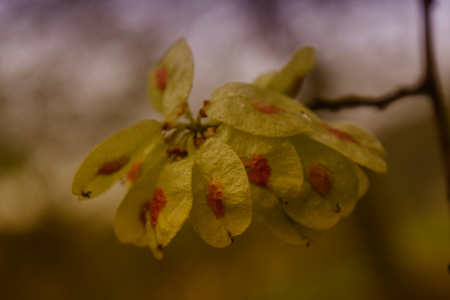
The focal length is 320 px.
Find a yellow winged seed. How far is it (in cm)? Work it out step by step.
Position in the image: (220, 194)
Edge pixels: (215, 138), (223, 246)
Size in pixels = √((223 − 215)² + (246 − 138)²) = 108 px
Real size ≈ 1.8 cm
Depth = focal length × real size / size in pixels = 320 × 1.8 / 108 = 5.3 cm
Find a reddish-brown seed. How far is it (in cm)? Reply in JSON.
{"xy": [156, 206], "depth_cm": 5.6}
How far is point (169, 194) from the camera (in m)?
0.054
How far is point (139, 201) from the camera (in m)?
0.062
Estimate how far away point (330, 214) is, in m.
0.056
